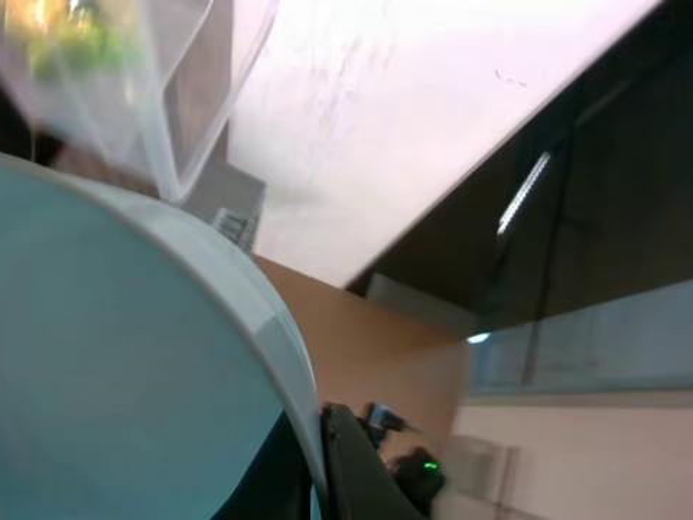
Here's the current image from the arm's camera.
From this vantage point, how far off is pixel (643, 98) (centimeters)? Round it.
122
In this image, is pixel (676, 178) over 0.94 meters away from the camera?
Yes
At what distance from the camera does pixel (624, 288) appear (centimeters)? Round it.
142
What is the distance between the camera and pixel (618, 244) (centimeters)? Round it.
140
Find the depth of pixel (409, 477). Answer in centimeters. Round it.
72
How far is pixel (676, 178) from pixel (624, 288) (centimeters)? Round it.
34
